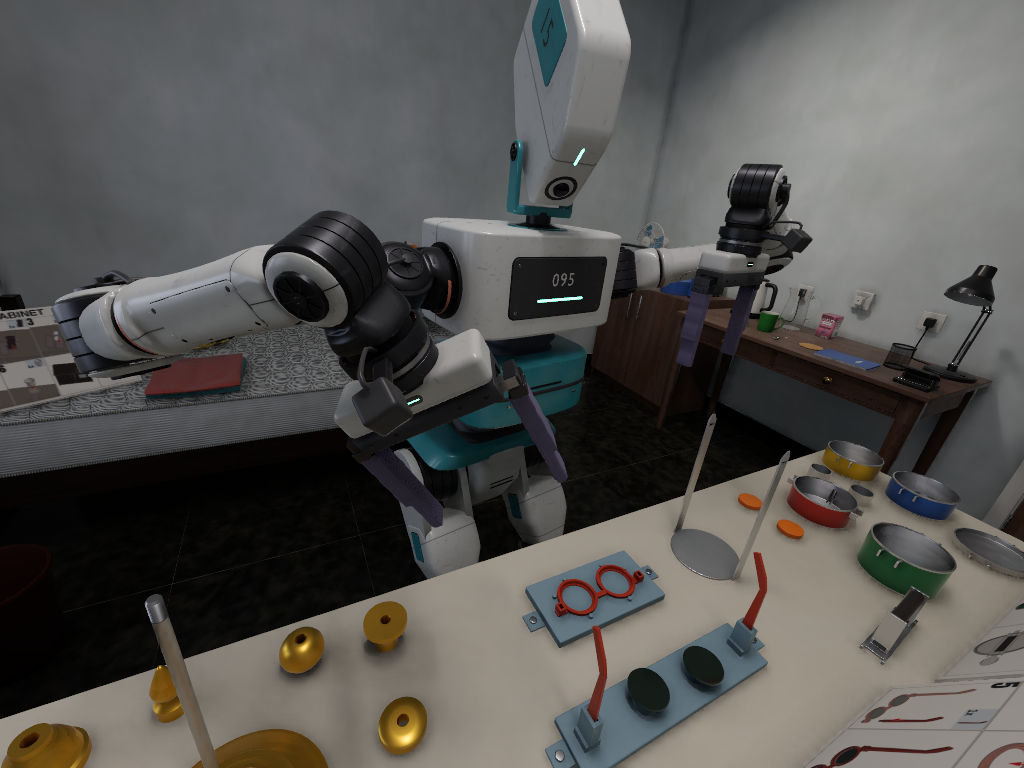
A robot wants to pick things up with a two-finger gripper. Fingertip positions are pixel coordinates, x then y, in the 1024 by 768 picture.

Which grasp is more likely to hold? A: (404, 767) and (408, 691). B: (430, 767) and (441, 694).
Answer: A

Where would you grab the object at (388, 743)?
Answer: [[365, 736], [436, 719]]

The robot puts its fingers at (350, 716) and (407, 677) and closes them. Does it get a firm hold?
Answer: No

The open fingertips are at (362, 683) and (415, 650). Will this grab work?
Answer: No

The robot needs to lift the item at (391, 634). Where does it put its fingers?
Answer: [[355, 643], [415, 630]]

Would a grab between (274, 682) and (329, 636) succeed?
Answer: Yes

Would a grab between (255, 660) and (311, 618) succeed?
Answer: No

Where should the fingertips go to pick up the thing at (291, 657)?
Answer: [[269, 672], [335, 644]]

